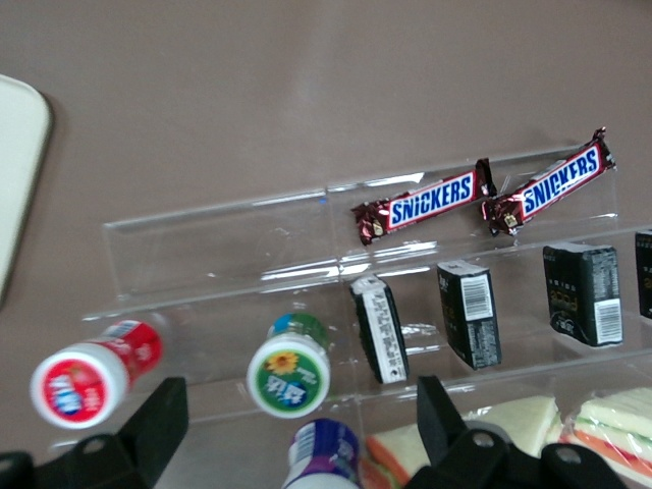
distance camera the green gum at (290, 373)
(in m) A rough figure will do.
0.26 m, roughly.

distance camera pixel (465, 55)
(in m) A rough figure will do.
0.41 m, roughly.

distance camera pixel (485, 261)
(in m) A rough figure will do.
0.42 m, roughly.

distance camera pixel (337, 328)
(in m) A rough figure will do.
0.43 m, roughly.

distance camera pixel (554, 259)
(in m) A rough figure will do.
0.32 m, roughly.

distance camera pixel (390, 48)
(in m) A rough figure will do.
0.41 m, roughly.

